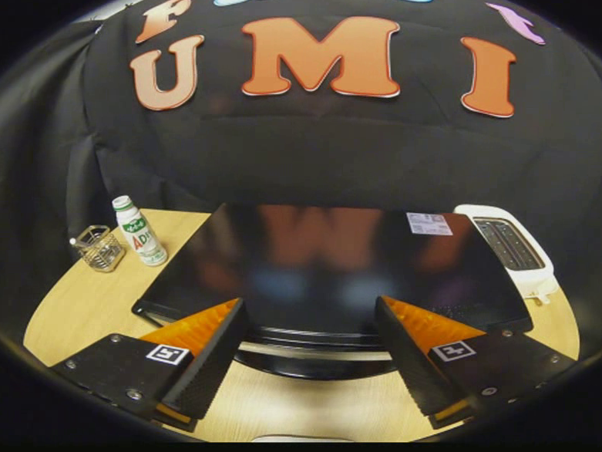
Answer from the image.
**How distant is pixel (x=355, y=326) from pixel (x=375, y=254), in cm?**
10.5 centimeters

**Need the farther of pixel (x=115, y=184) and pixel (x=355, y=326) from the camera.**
Pixel (x=115, y=184)

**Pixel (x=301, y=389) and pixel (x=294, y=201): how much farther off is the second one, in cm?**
44.3 centimeters

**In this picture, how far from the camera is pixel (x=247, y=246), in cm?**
27.3 centimeters

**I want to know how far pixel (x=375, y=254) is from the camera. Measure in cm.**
25.7 centimeters

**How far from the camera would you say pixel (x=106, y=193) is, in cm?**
84.1 centimeters

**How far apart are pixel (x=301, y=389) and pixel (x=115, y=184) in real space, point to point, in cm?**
105.0 centimeters

